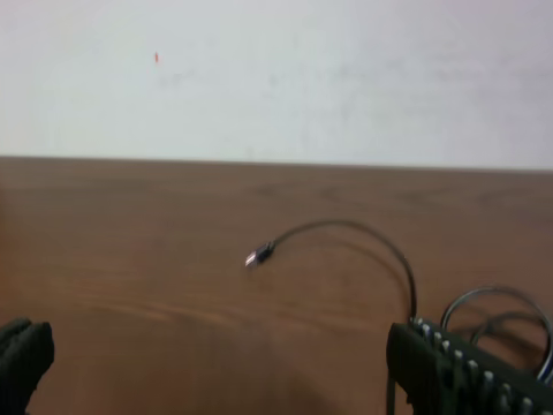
What's the sideways correction so the jaws line up with the small plug at [259, 255]? No need to be exact.
Right: 4 centimeters
Approach-axis distance from fingertips to the small plug at [259, 255], please. No need to be exact.
Approx. 26 centimeters
